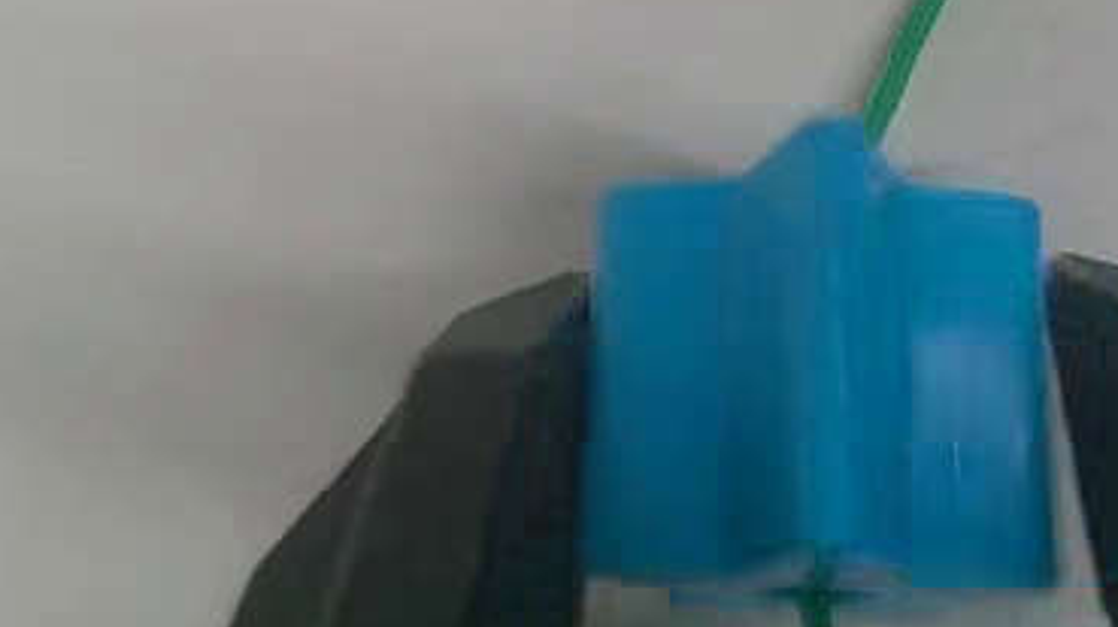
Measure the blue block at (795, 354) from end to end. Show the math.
True size ≈ 3.3 cm
Edge pixels: (595, 354), (1043, 354)
Apparent size = 1043 - 595 = 448 px
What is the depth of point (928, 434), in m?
0.09
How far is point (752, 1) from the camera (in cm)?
12.1
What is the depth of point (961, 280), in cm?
8.8
